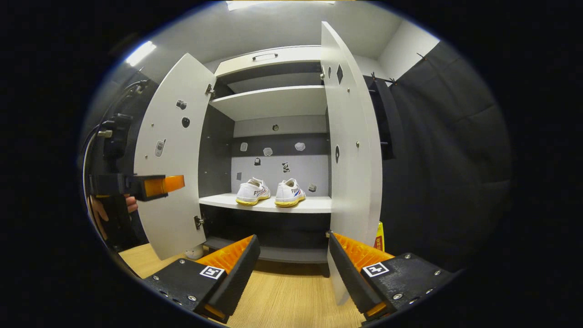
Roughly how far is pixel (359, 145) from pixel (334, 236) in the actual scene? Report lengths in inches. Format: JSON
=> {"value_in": 5.3}
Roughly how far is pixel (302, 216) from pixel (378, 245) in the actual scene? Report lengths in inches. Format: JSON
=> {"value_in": 15.0}
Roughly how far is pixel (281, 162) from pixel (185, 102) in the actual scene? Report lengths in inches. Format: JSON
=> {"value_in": 21.1}
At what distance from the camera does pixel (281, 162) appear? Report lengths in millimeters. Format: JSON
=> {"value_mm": 721}
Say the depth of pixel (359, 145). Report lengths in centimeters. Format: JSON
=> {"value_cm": 18.0}
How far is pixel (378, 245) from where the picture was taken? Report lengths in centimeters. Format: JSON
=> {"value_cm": 35.6}
